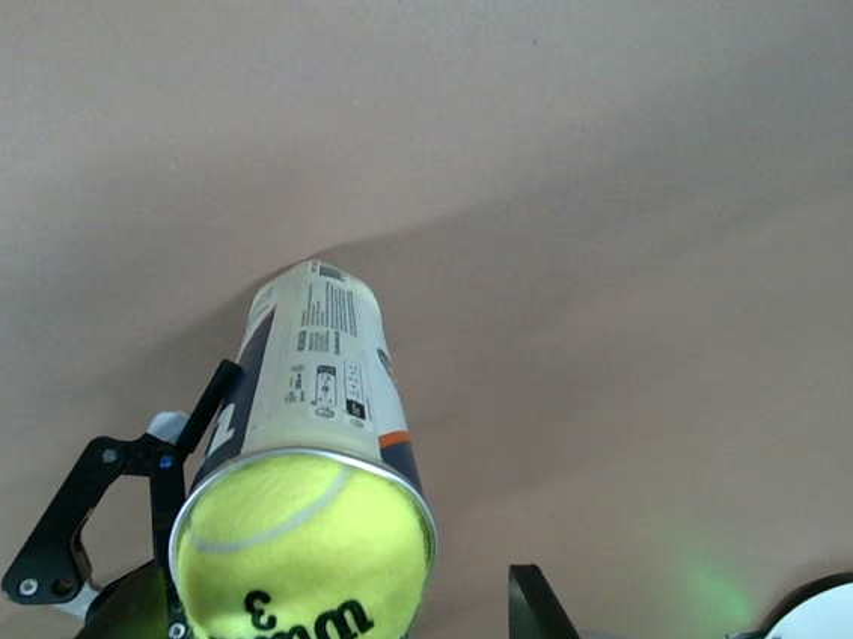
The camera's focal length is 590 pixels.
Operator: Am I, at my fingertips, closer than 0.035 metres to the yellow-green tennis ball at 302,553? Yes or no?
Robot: yes
